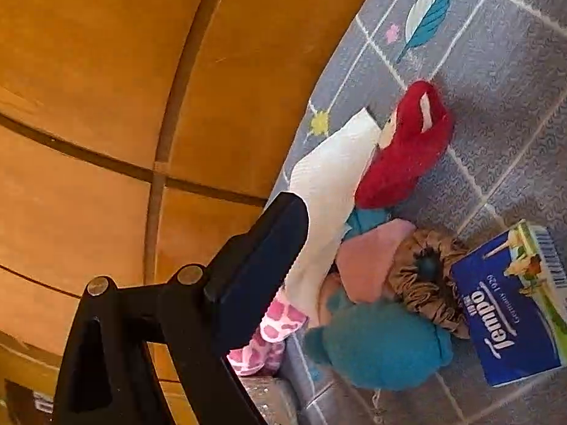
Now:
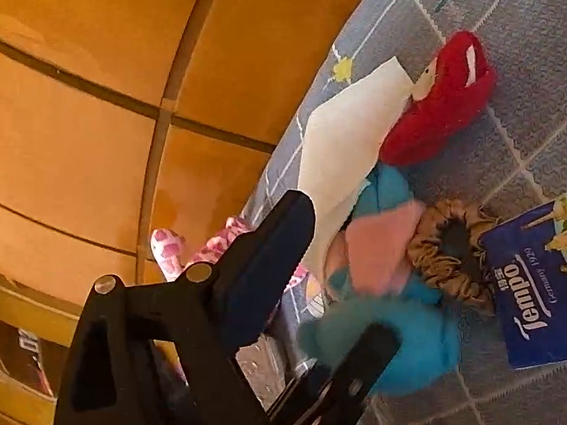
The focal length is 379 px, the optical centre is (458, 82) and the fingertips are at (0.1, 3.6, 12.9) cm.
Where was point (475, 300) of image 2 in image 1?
[451, 324]
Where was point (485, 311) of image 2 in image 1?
[460, 334]
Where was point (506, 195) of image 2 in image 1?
[473, 228]
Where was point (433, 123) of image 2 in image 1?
[399, 167]
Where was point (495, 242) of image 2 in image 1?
[462, 272]
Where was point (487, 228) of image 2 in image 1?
[458, 258]
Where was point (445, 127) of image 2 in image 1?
[410, 170]
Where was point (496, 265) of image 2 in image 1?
[464, 293]
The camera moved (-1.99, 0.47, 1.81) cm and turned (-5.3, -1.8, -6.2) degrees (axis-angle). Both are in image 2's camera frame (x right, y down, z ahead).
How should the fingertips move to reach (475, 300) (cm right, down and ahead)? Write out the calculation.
Same point in image 1: (451, 324)
Lens distortion: too large to triangulate
Depth ≈ 16.7 cm
Right of the camera ≈ 0.9 cm
Down from the camera ≈ 10.9 cm
Offset = (right, down, depth) - fingertips = (0.9, 10.9, 16.7) - (0.1, 3.6, 12.9) = (0.8, 7.3, 3.8) cm
Between the fingers? no
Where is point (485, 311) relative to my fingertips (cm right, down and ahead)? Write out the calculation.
Same point in image 1: (460, 334)
Lens distortion: too large to triangulate
Depth ≈ 16.9 cm
Right of the camera ≈ 1.4 cm
Down from the camera ≈ 11.8 cm
Offset = (right, down, depth) - fingertips = (1.4, 11.8, 16.9) - (0.1, 3.6, 12.9) = (1.3, 8.2, 4.0) cm
Between the fingers? no
